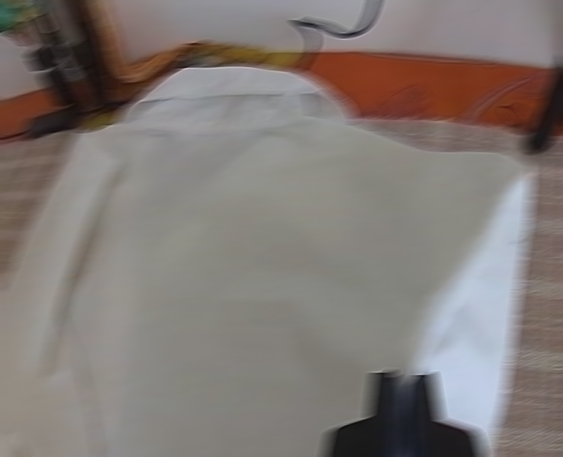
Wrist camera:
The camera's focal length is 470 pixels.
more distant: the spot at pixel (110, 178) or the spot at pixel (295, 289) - The spot at pixel (110, 178).
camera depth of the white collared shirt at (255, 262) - 25.2 cm.
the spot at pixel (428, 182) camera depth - 24.8 cm.
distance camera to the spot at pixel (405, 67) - 32.1 cm.
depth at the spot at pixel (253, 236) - 26.1 cm.
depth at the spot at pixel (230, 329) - 23.3 cm.
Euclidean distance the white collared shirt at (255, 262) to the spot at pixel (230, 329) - 3.9 cm.
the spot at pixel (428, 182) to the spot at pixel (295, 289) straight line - 9.3 cm.
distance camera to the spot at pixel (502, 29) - 28.5 cm.
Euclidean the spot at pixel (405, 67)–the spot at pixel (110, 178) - 22.2 cm.
